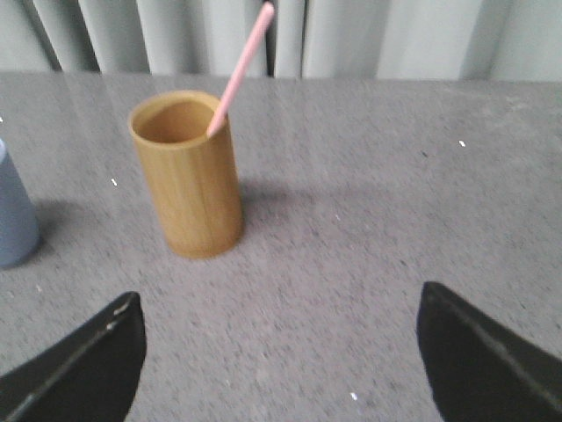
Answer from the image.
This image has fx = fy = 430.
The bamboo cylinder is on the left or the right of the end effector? left
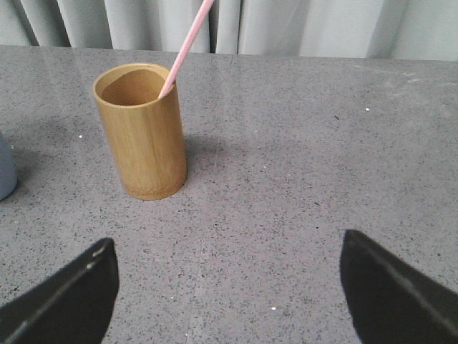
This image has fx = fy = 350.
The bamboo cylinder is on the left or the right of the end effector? left
